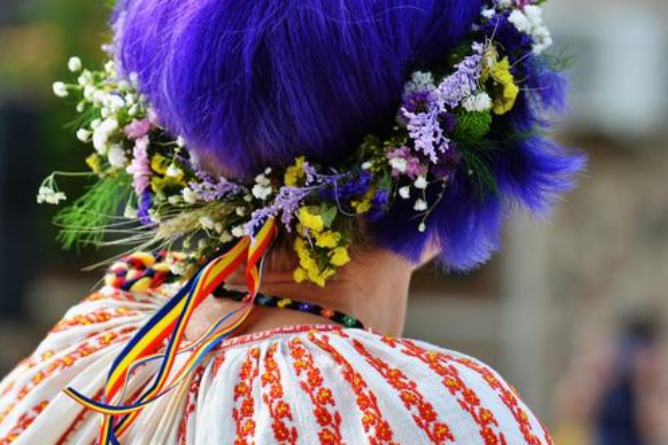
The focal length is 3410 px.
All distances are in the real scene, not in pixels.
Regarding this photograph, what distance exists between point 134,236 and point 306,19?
1.73 ft

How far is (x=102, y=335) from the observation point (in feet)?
12.1

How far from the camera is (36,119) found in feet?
55.0

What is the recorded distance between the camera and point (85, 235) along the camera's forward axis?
3.74m

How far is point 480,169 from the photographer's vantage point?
136 inches

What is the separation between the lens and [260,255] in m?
3.38

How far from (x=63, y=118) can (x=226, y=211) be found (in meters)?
17.3

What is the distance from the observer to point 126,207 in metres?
3.71

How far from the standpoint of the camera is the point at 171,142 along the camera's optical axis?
3.54 meters

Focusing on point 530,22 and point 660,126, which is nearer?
point 530,22

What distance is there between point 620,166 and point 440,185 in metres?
19.4

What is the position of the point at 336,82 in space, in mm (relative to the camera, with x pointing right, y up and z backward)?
(2, 132, -3219)

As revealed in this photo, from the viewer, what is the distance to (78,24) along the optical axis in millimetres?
20147

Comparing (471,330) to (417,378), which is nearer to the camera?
(417,378)

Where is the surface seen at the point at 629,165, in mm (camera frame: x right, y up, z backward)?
(1966, 379, -22669)

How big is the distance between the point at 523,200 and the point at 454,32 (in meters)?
0.24

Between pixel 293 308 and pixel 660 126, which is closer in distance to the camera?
pixel 293 308

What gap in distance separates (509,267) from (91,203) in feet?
63.6

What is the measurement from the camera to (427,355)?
326 centimetres

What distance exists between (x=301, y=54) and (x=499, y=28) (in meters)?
0.35

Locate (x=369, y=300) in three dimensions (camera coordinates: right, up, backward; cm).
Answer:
(4, -8, -347)
